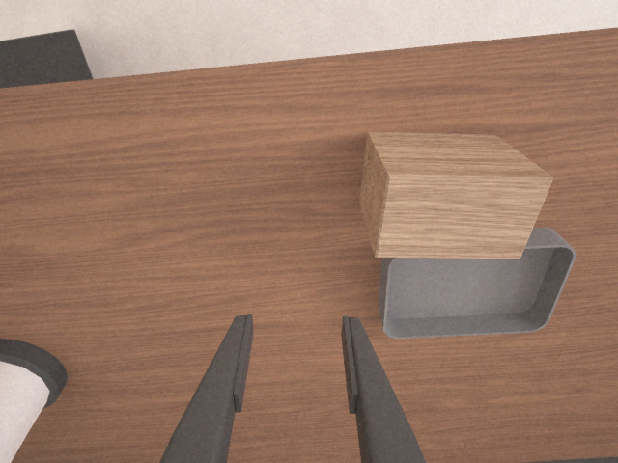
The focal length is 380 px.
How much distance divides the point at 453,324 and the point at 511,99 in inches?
7.66

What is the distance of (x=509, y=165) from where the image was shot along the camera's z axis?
211 mm

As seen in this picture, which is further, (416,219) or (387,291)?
(387,291)

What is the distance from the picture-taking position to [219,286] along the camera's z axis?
32.8 cm

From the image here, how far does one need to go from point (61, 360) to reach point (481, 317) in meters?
0.410

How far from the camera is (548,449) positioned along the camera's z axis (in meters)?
0.486

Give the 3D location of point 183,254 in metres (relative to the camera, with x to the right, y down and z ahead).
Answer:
(-0.103, 0.019, 0.309)

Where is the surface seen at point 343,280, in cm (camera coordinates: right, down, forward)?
(3.0, 4.2, 32.7)

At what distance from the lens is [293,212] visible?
11.40 inches

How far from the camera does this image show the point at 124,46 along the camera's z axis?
0.945m

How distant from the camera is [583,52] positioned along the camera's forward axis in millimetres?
232

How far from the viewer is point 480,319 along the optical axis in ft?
1.126

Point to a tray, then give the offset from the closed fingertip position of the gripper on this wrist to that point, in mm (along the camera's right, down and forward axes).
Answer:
(475, 291), offset (152, 16, 180)

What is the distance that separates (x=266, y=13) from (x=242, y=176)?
80.7 cm

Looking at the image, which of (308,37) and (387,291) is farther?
(308,37)

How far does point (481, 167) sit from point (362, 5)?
866 millimetres

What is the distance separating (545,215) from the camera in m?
0.295

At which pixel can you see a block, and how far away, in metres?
(449,196), 0.202 metres

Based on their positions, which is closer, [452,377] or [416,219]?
[416,219]
